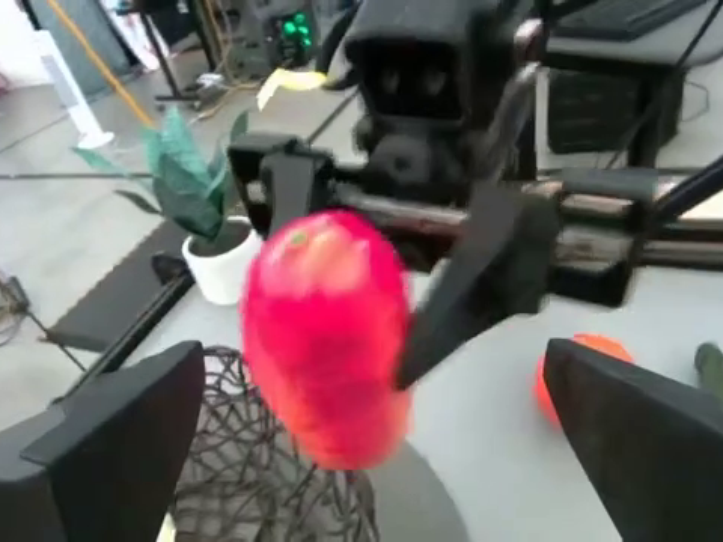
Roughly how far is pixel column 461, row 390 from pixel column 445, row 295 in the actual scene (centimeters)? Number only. 30.9
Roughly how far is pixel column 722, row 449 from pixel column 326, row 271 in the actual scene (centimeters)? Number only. 9.9
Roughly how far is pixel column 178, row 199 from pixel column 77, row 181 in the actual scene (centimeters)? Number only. 376.4
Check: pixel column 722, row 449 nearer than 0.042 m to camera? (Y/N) N
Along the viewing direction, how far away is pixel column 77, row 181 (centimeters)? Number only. 365.0
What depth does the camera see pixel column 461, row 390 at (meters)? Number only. 0.449
